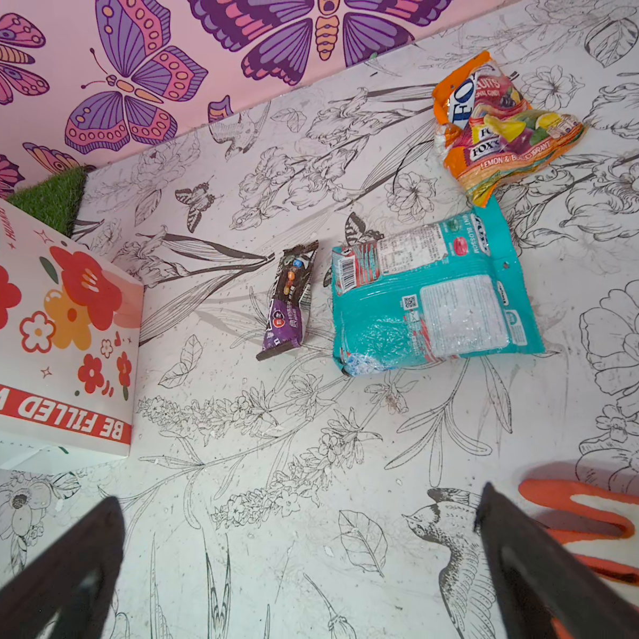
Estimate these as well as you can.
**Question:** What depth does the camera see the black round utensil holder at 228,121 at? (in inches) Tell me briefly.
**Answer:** The camera can't see the black round utensil holder from here.

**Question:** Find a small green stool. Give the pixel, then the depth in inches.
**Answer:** This photo doesn't show any small green stool.

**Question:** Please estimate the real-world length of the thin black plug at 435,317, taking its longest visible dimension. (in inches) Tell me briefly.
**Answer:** The camera can't see the thin black plug from here.

